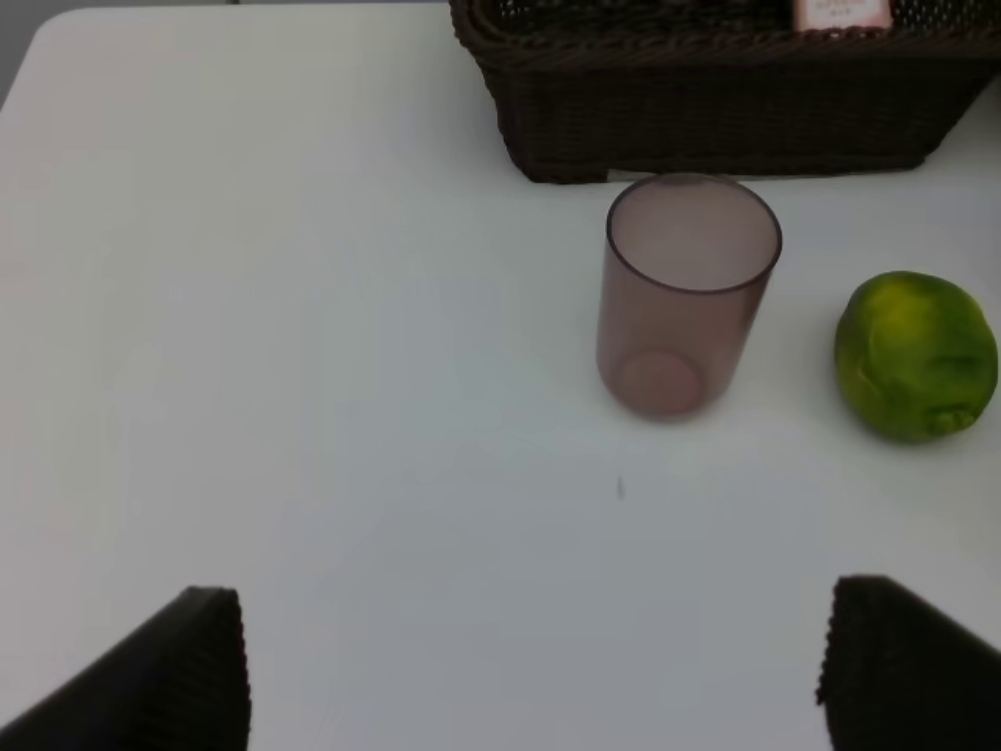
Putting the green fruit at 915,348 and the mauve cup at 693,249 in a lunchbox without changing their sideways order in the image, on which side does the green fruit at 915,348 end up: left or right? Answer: right
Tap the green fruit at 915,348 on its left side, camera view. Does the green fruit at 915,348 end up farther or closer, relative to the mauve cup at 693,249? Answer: farther
